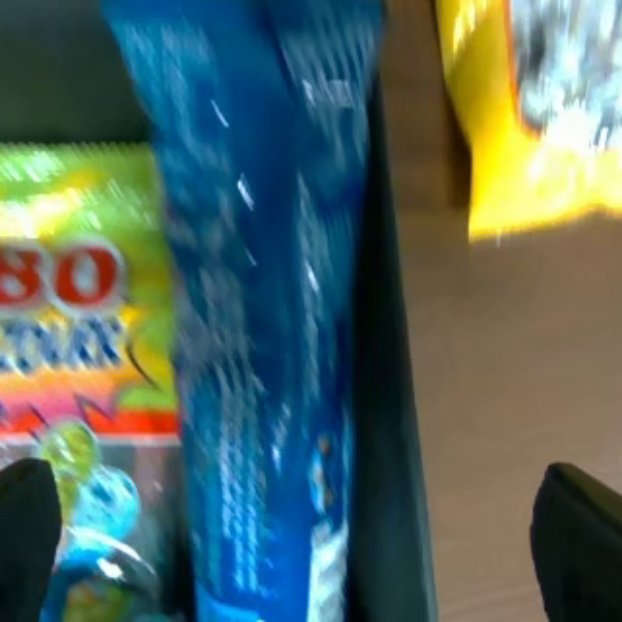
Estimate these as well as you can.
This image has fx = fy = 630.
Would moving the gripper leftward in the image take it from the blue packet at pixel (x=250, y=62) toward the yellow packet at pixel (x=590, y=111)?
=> no
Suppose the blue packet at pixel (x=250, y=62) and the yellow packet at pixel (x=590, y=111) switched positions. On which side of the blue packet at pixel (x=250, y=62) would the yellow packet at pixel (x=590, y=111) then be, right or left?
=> left
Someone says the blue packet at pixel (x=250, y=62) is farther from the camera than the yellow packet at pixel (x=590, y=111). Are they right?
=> no
